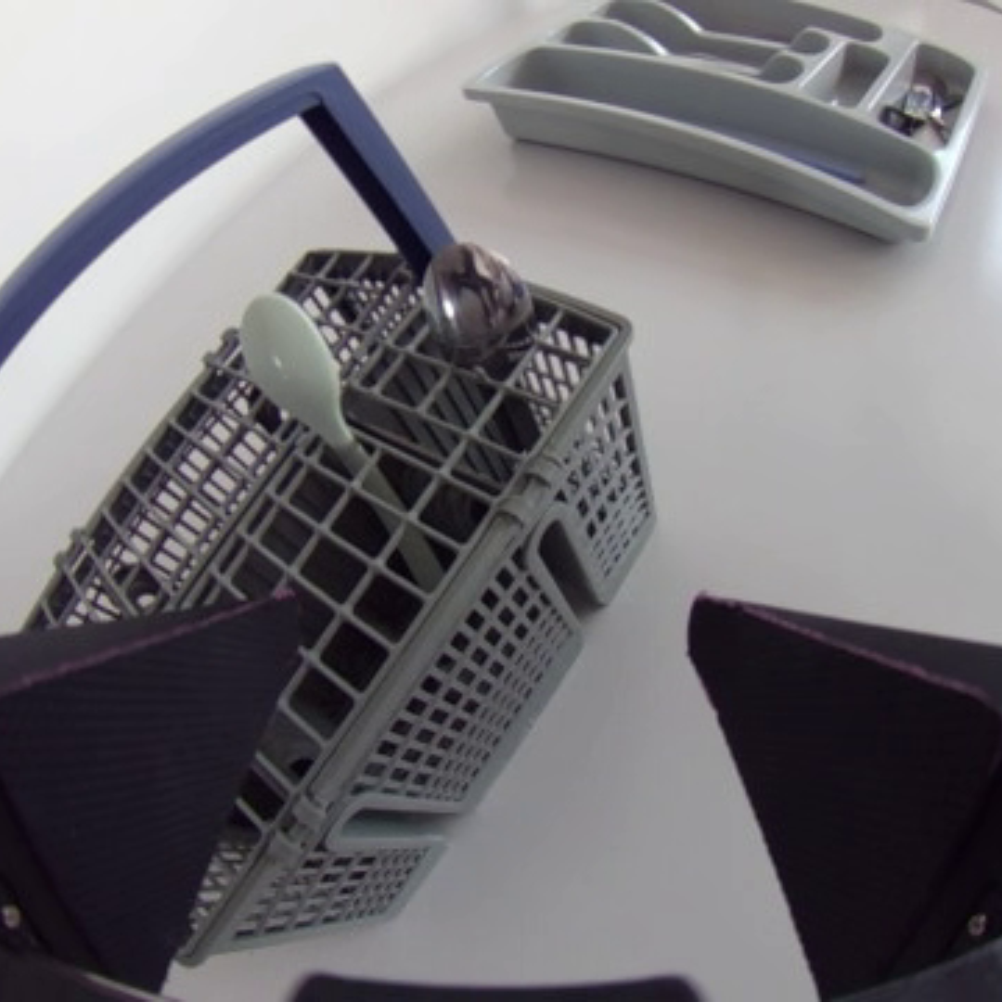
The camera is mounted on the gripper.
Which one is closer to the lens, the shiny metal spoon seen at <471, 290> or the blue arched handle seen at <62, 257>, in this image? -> The blue arched handle.
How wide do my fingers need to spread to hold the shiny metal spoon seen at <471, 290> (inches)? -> 1.1 inches.
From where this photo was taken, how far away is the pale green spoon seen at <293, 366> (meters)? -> 0.154 meters.
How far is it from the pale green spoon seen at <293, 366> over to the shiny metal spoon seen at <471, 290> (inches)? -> 2.0 inches.
